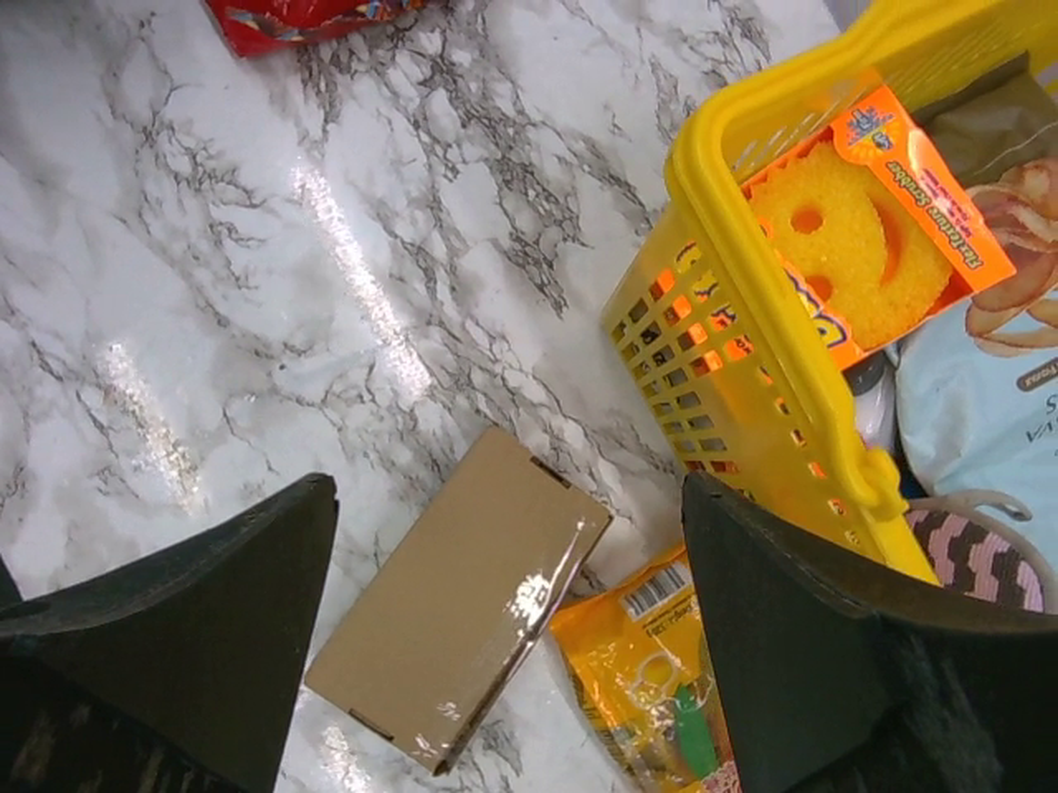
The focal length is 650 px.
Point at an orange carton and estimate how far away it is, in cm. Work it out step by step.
Position in the image: (883, 243)
Edges: (817, 135), (926, 318)
Apparent size = sqrt((926 - 817)^2 + (318 - 135)^2) = 213 px
Physical size: about 10.0 cm
Depth = focal length * physical size / apparent size = 650 * 10.0 / 213 = 30.5 cm
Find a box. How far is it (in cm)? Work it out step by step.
Position in the image: (438, 631)
Edges: (372, 728), (551, 470)
Apparent size = sqrt((551 - 372)^2 + (728 - 470)^2) = 314 px
Physical size: about 17.7 cm
Depth = focal length * physical size / apparent size = 650 * 17.7 / 314 = 36.6 cm
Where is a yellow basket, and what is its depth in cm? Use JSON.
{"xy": [714, 337], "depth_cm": 30.0}
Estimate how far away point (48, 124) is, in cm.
41.0
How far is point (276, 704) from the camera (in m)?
0.12
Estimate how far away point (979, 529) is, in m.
0.32
